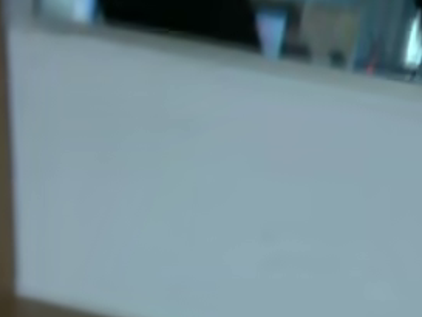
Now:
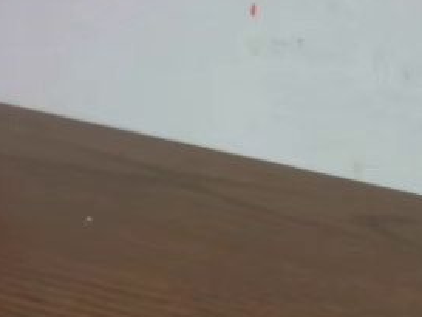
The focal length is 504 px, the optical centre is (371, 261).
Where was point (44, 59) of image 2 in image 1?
[89, 268]
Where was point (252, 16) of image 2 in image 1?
[269, 239]
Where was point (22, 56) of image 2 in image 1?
[71, 266]
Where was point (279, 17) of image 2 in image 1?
[292, 241]
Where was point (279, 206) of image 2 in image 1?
out of view
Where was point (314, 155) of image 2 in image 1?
out of view
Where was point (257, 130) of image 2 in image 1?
out of view
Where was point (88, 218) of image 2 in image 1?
out of view
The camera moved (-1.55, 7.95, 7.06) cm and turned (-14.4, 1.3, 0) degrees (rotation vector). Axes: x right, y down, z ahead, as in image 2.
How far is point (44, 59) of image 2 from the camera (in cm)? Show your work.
In image 1: (89, 268)
Lens distortion: too large to triangulate
Depth: about 59.3 cm
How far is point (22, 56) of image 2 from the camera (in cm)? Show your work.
In image 1: (71, 266)
Lens distortion: too large to triangulate
Depth: about 59.4 cm
